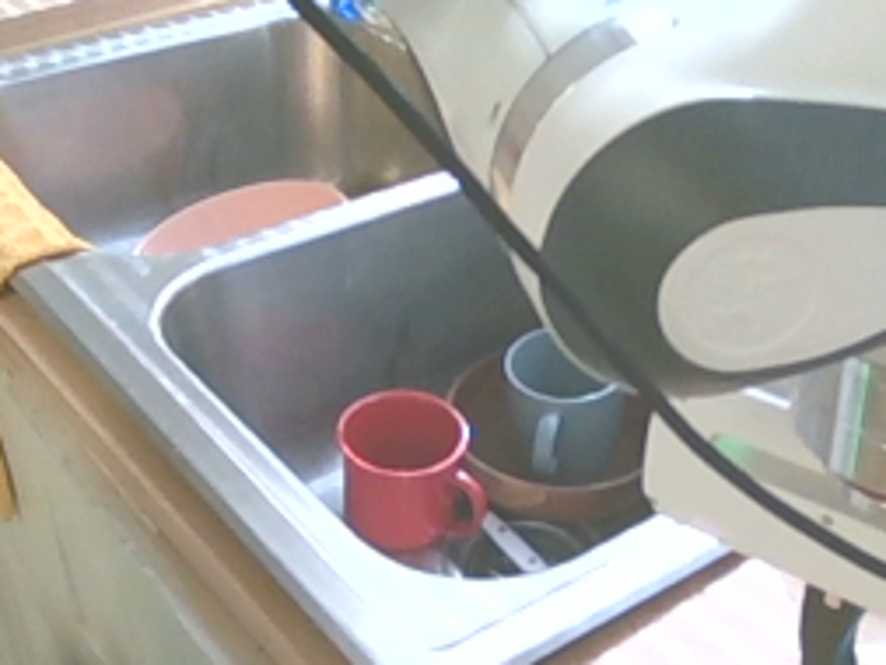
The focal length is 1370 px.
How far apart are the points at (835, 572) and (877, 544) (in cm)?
2.4
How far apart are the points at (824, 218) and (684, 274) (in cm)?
3.5
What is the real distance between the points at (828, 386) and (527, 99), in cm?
13.0
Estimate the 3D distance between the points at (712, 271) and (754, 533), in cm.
19.5
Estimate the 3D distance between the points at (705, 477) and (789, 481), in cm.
3.5
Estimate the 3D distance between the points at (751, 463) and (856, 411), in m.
0.083
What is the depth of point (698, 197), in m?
0.316
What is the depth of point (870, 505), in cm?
46.1
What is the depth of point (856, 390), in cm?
40.3
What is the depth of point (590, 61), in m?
0.345
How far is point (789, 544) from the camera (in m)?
0.491
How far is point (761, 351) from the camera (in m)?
0.343
